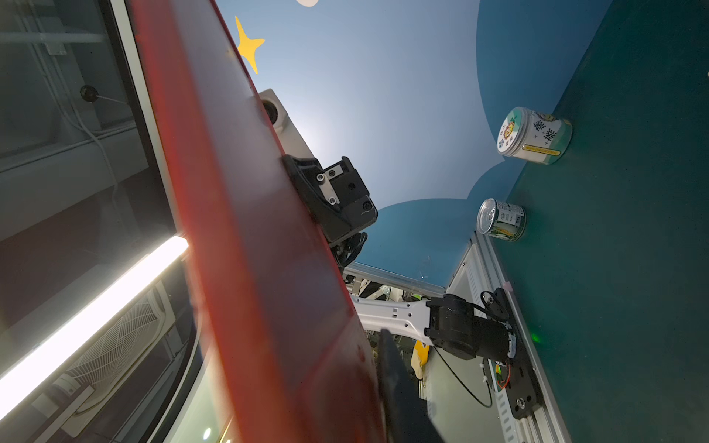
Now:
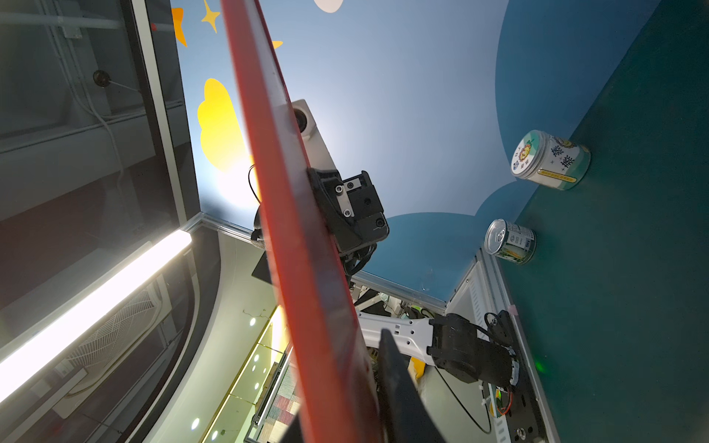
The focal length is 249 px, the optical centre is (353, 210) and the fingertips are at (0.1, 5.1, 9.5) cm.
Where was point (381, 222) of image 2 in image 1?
[368, 206]
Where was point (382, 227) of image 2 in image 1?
[369, 210]
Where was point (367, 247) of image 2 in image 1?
[357, 235]
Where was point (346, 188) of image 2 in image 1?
[328, 176]
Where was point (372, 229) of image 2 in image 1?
[360, 214]
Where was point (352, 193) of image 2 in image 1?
[335, 181]
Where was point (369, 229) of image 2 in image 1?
[357, 214]
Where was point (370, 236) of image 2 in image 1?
[358, 221]
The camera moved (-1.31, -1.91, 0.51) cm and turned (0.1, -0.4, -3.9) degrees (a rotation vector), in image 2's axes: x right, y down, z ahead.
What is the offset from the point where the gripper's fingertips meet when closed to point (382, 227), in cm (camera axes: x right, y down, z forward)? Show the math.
Same point in image 1: (369, 210)
Lens distortion: small, but non-square pixels can throw off triangulation
Depth ≈ 19.4 cm
Right of the camera = (x - centre x) * depth / focal length = (382 - 353) * 19.4 / 249 = 2.3 cm
Down from the camera = (y - centre y) * depth / focal length = (227 - 210) * 19.4 / 249 = 1.3 cm
Offset = (right, down, depth) - fingertips = (2.3, 1.3, 19.4) - (0.1, 5.1, 9.5) = (2.2, -3.8, 9.9) cm
Would closing now pinch that exact spot? no
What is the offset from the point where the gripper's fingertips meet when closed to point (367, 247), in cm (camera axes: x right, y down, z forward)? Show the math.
Same point in image 1: (357, 235)
Lens distortion: small, but non-square pixels can throw off triangulation
Depth ≈ 25.4 cm
Right of the camera ≈ 1.4 cm
Down from the camera ≈ 3.5 cm
Offset = (right, down, depth) - fingertips = (1.4, 3.5, 25.4) - (0.1, 5.1, 9.5) = (1.3, -1.6, 15.9) cm
Would closing now pinch that exact spot? no
